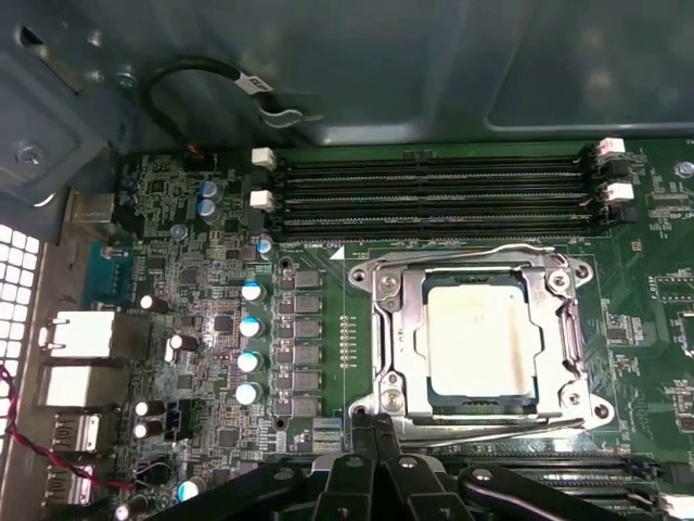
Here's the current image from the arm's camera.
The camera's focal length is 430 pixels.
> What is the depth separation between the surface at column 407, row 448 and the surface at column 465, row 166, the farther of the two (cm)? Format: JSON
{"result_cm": 2.7}
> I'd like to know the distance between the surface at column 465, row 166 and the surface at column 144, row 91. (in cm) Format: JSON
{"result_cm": 13.3}
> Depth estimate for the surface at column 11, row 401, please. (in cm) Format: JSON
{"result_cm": 14.2}
